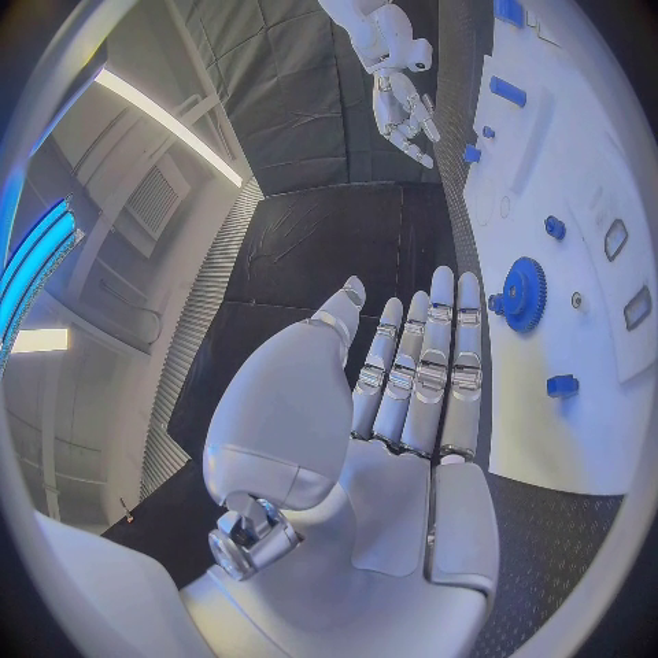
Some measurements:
[request] Which one is farther, camera-wise: the spot at [361, 225] or the spot at [494, 278]?
[reply] Between the spot at [361, 225] and the spot at [494, 278], the one lying at greater depth is the spot at [361, 225].
[request] Give me the depth of the spot at [270, 302]. Report lengths in centimeters.
[reply] In camera coordinates, the spot at [270, 302] has a depth of 90.0 cm.
[request] Estimate depth: the spot at [336, 200]. Report lengths in centimeters.
[reply] Relative to the camera, the spot at [336, 200] sits at a depth of 96.0 cm.
[request] Length of the straight line joining the spot at [270, 302] and the spot at [361, 225] (centimeters)?
[reply] A string stretched from the spot at [270, 302] to the spot at [361, 225] would measure 53.9 cm.
[request] what is distance between the spot at [494, 278] and the spot at [237, 314]
Report lengths in centimeters.
[reply] As the crow flies, the spot at [494, 278] to the spot at [237, 314] is 107.5 cm.
